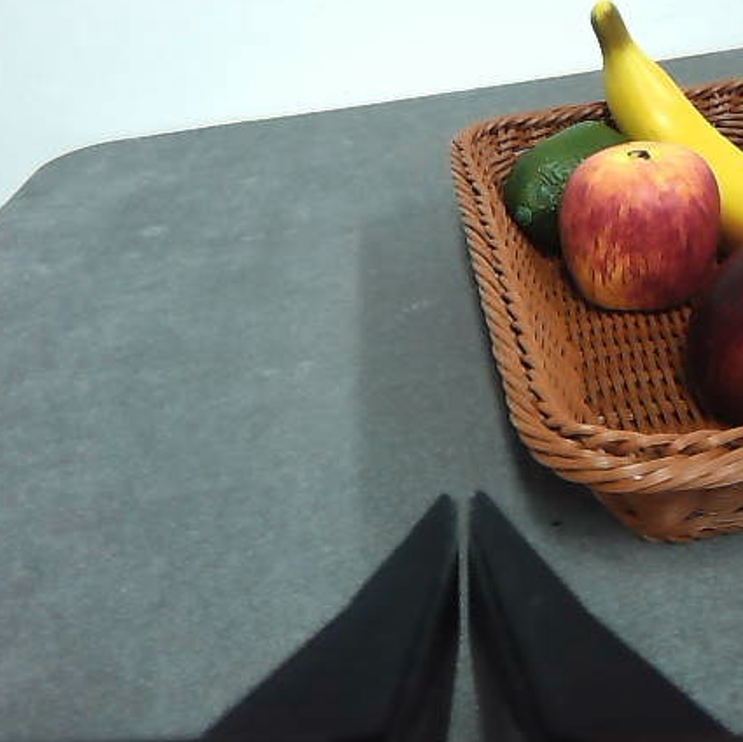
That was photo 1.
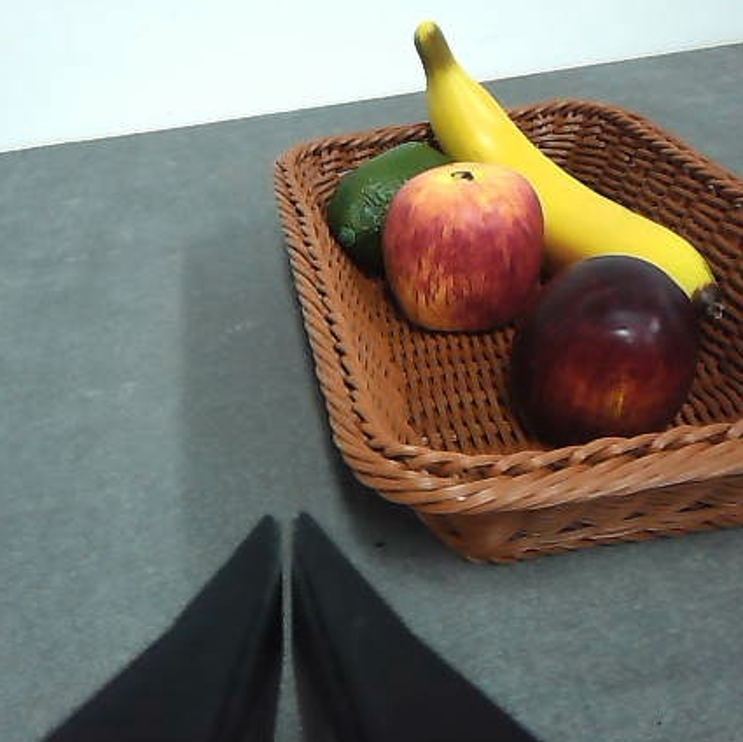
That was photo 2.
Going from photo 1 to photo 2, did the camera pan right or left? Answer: right
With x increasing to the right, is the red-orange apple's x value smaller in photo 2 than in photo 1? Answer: yes
